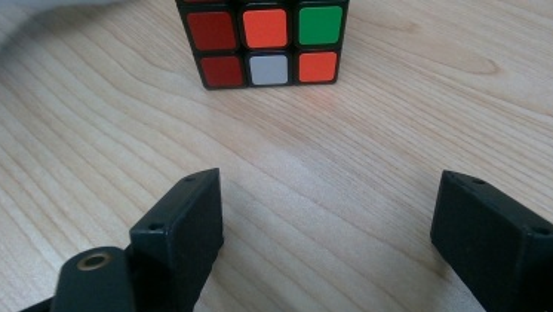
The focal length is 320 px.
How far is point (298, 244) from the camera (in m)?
0.103
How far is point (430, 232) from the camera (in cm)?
10.3
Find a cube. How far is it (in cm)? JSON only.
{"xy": [264, 40], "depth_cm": 11.5}
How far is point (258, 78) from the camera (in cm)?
12.9
